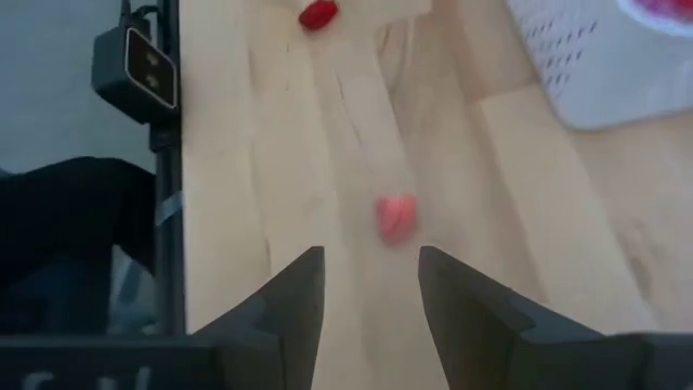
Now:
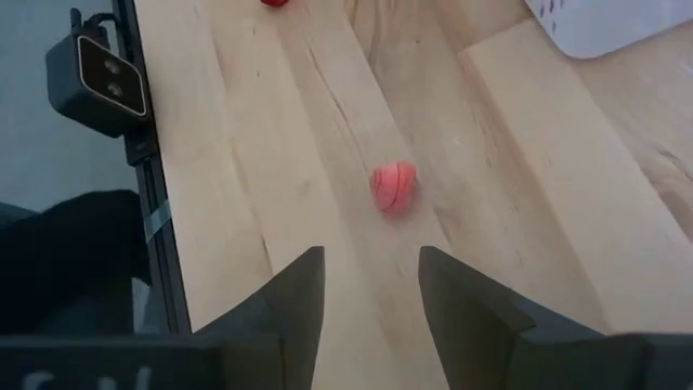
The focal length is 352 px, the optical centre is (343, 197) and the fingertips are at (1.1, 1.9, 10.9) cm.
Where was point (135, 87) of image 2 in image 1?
[169, 81]
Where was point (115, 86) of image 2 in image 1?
[152, 77]
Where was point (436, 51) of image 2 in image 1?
[451, 99]
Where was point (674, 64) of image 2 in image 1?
[656, 149]
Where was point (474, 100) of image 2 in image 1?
[479, 151]
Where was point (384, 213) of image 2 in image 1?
[385, 236]
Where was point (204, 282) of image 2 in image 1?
[206, 274]
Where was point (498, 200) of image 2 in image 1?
[487, 241]
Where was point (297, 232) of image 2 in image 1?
[300, 240]
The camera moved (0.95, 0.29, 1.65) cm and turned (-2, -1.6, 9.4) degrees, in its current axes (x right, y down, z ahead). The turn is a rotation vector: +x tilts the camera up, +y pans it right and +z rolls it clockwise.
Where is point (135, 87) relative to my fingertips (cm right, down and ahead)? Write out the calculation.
In image 1: (169, 81)
Lens distortion: small
Corrected for the turn = (169, 81) rotated by (2, 1.6, -9.4) degrees = (162, 98)
Disparity in x = 162 - 135 = 27 px
Pixels from centre = 162 - 343 = -181 px
Depth = (focal length * move right - pixels from centre * move ahead) / disparity = (352 * 0.95 - (-181) * 1.65) / 27 = (334.4 - (-298.65)) / 27 = 633.05 / 27 = 23.4 cm
Right of the camera ≈ -14.0 cm
Down from the camera ≈ -7.4 cm
Offset = (right, down, depth) - fingertips = (-14.0, -7.4, 23.4) - (1.1, 1.9, 10.9) = (-15.1, -9.3, 12.5) cm
Is that point where the fingertips would close? no
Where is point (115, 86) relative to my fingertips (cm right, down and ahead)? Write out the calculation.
In image 1: (152, 77)
Lens distortion: small
Corrected for the turn = (152, 77) rotated by (2, 1.6, -9.4) degrees = (145, 97)
Disparity in x = 145 - 115 = 30 px
Pixels from centre = 145 - 343 = -198 px
Depth = (focal length * move right - pixels from centre * move ahead) / disparity = (352 * 0.95 - (-198) * 1.65) / 30 = (334.4 - (-326.7)) / 30 = 661.1 / 30 = 22.0 cm
Right of the camera ≈ -14.5 cm
Down from the camera ≈ -7.0 cm
Offset = (right, down, depth) - fingertips = (-14.5, -7.0, 22.0) - (1.1, 1.9, 10.9) = (-15.6, -8.9, 11.1) cm
Is that point where the fingertips would close? no
